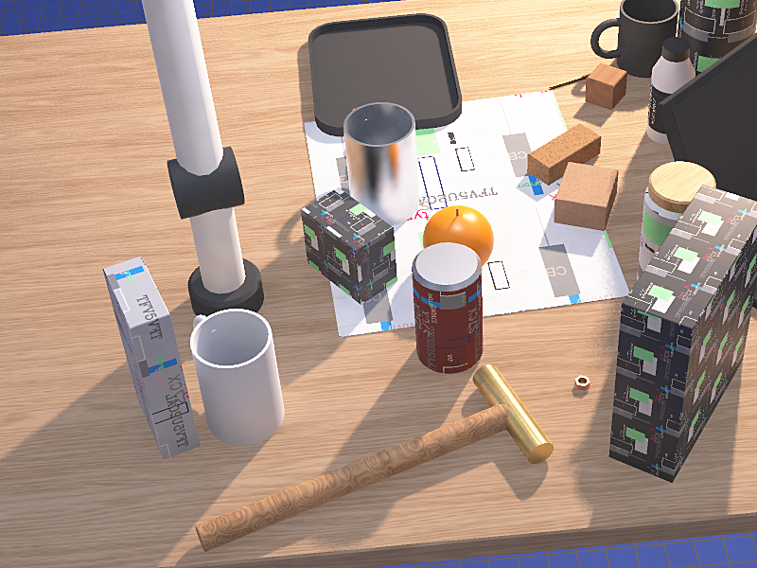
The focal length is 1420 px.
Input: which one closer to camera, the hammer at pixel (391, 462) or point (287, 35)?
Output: the hammer at pixel (391, 462)
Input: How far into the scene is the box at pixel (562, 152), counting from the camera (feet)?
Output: 5.2 feet
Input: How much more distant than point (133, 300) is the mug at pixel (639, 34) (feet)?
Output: 1.5 feet
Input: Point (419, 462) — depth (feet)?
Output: 4.3 feet
